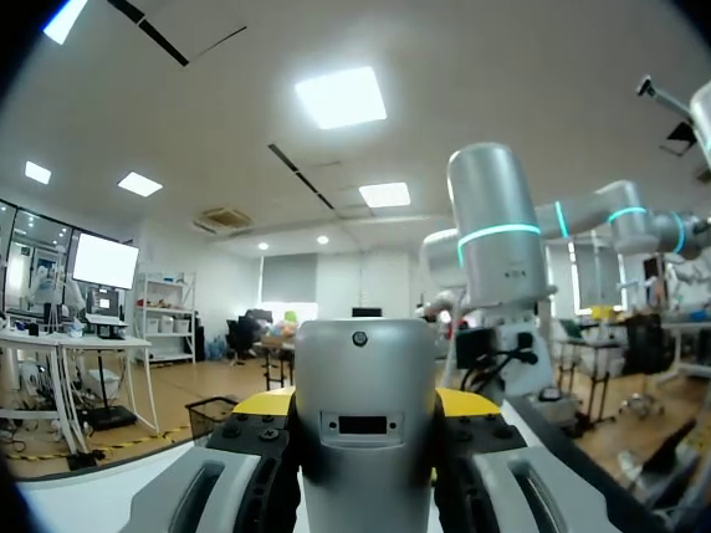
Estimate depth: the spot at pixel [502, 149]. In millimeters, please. Close to 252 millimeters.
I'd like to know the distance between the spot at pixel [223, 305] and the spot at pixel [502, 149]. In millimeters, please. roughly 6035 millimeters
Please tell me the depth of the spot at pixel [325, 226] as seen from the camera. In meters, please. It's about 4.439 meters away.
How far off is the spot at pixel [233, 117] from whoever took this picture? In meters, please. Roughly 1.892 meters.
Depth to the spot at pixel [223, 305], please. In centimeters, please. 531.8 centimeters from the camera.
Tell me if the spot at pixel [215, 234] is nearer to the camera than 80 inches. no
